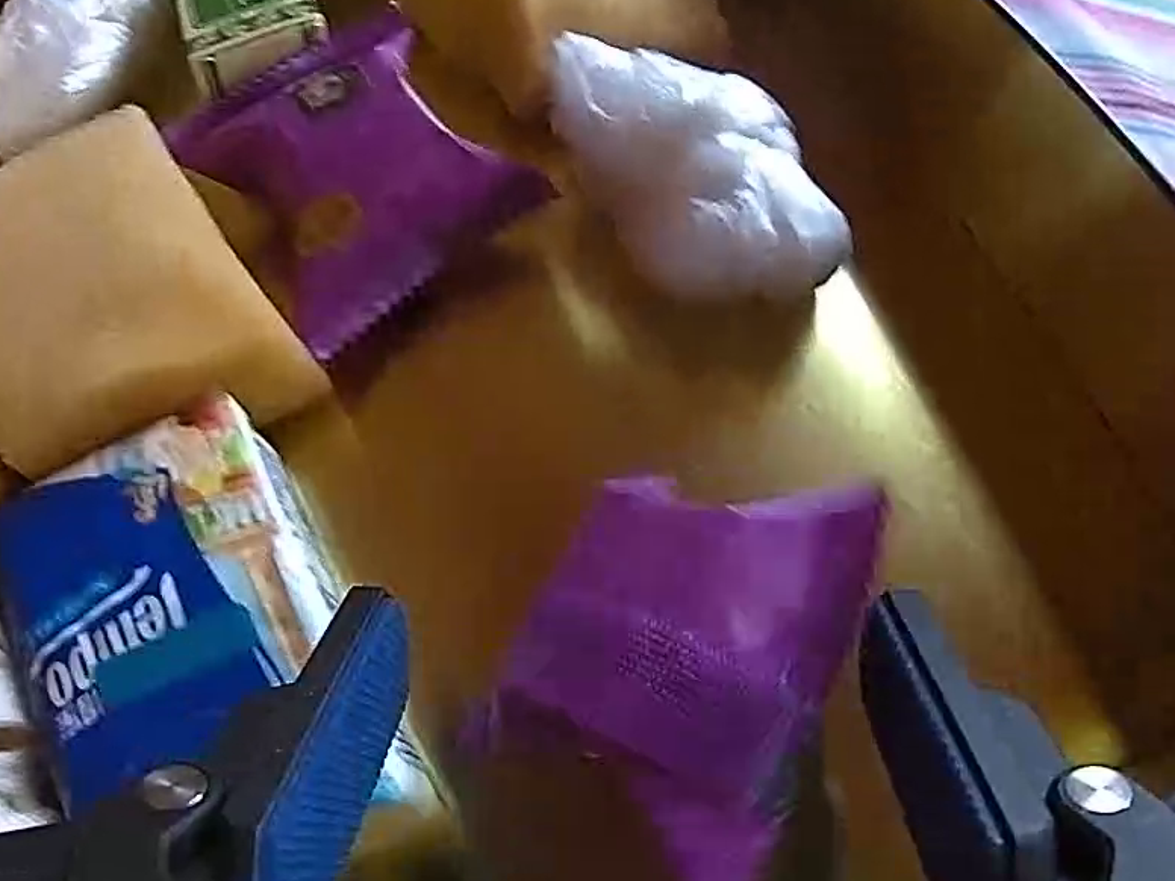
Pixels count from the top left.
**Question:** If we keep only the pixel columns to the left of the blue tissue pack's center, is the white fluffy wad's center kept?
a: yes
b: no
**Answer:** b

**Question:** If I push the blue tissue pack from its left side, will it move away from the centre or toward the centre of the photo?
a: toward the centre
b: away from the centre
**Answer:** a

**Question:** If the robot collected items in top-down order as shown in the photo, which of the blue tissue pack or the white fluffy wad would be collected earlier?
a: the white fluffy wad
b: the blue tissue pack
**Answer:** a

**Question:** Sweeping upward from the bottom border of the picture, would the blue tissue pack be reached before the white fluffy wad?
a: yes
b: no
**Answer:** a

